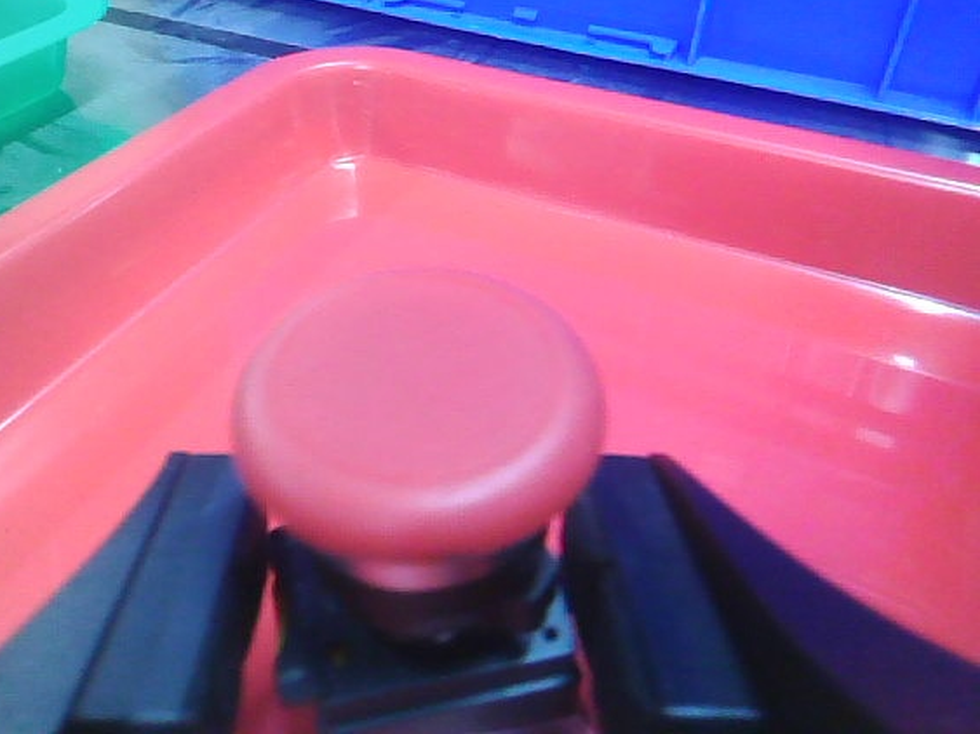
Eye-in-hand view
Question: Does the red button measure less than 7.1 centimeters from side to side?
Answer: yes

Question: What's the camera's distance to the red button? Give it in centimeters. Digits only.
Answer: 8.6

